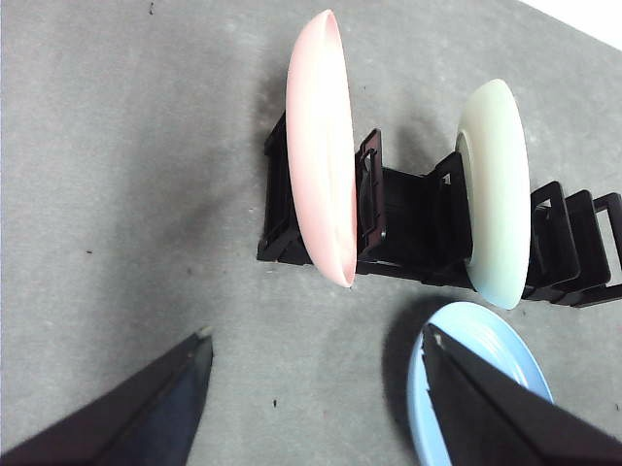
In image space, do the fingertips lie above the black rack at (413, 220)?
no
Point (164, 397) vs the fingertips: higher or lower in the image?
lower
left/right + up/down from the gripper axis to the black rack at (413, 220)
right: 0.096m, down: 0.075m
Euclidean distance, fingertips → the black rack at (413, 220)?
about 0.344m
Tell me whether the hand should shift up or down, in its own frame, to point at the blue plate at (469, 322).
down
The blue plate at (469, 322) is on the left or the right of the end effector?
right
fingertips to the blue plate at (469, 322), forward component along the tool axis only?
about 0.258m
